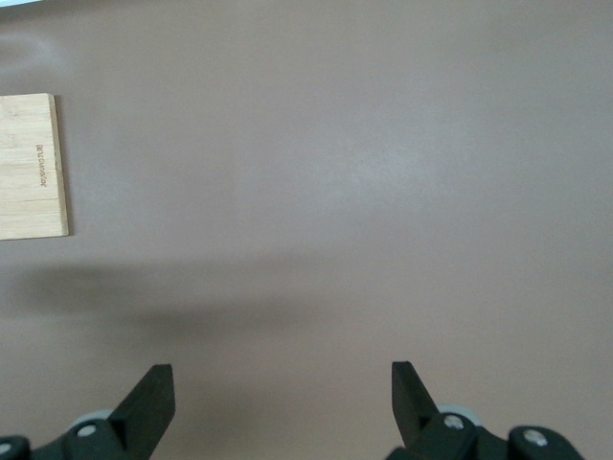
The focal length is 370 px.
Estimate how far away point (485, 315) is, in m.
0.624
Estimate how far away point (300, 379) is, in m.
0.643
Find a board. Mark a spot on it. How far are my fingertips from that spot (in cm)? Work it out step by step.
Where the fingertips would meet: at (284, 366), depth ~ 16.4 cm
Board: at (33, 200), depth ~ 61.6 cm
Ahead = object depth - fingertip depth = 61.6 - 16.4 = 45.2 cm
Right of the fingertips ~ -45.2 cm
Down from the fingertips ~ -11.1 cm
Distance = sqrt(ahead**2 + right**2 + down**2) = sqrt(45.2**2 + (-45.2)**2 + (-11.1)**2) = 64.9 cm
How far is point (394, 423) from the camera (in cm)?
64.3
